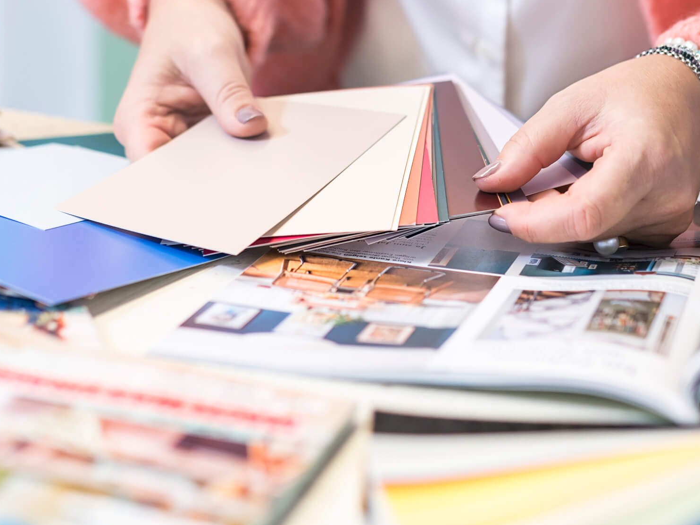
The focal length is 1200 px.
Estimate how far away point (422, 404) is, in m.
0.362
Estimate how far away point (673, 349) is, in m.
0.380
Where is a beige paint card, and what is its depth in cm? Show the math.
Pixel: (232, 176)
Edges: (64, 211), (401, 119)
Size in pixels = √((401 − 64)² + (211 − 119)²) = 349 px
Actual size ≈ 13.8 cm
Distance from the camera = focal length × actual size ÷ size in pixels = 1200 × 13.8 ÷ 349 = 47.4 cm
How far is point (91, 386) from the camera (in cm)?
35.9
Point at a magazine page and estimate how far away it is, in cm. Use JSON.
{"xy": [466, 313], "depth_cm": 40.3}
